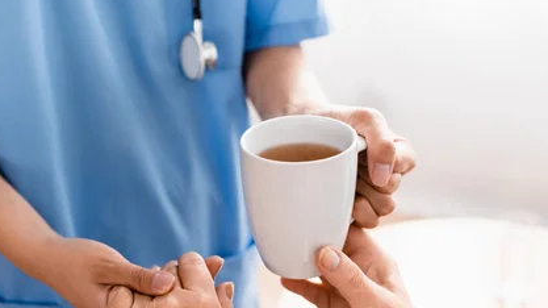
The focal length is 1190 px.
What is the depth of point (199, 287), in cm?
87.1
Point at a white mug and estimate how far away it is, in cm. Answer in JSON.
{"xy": [298, 191], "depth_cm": 87.8}
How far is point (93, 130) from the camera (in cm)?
99.1
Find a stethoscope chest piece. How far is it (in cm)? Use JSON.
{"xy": [196, 53], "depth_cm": 98.6}
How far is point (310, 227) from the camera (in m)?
0.91
